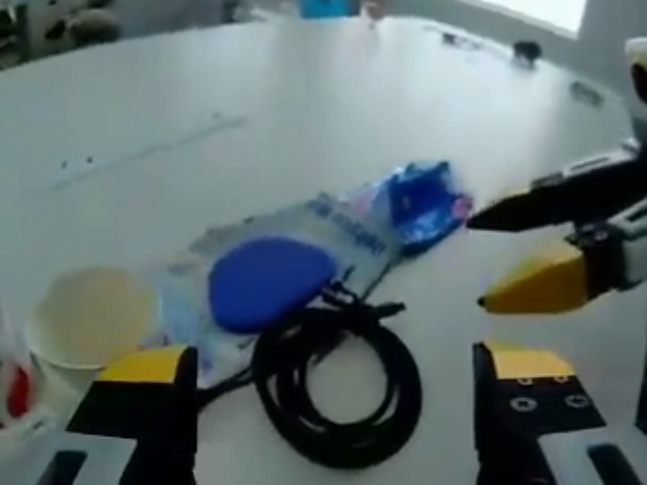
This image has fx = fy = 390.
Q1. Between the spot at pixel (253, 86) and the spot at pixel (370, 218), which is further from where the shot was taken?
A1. the spot at pixel (253, 86)

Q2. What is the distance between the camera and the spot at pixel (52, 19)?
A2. roughly 194.2 cm

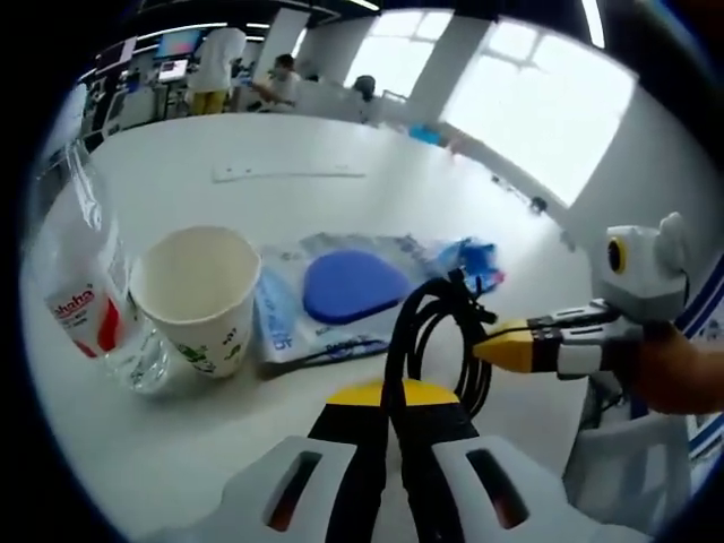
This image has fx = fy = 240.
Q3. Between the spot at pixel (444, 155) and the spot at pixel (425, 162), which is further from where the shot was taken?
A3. the spot at pixel (444, 155)

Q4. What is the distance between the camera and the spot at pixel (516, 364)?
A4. roughly 13.6 cm

